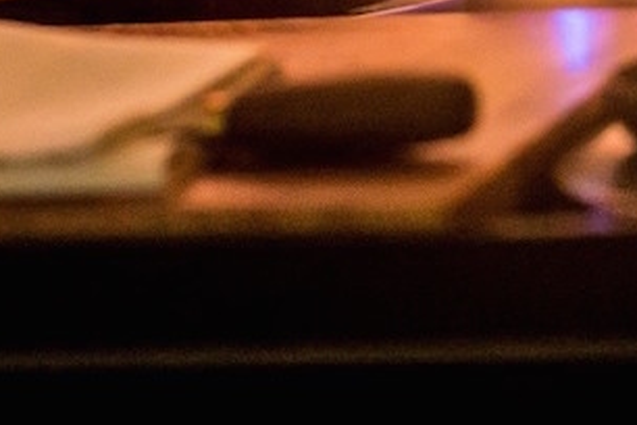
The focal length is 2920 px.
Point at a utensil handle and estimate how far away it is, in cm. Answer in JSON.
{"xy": [350, 113], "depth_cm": 86.4}
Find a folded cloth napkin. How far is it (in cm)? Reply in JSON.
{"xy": [3, 109], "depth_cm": 92.0}
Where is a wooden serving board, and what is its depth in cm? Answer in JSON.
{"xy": [352, 198], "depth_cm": 84.5}
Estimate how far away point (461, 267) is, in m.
0.826
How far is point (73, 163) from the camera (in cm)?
88.3
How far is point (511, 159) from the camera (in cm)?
86.4
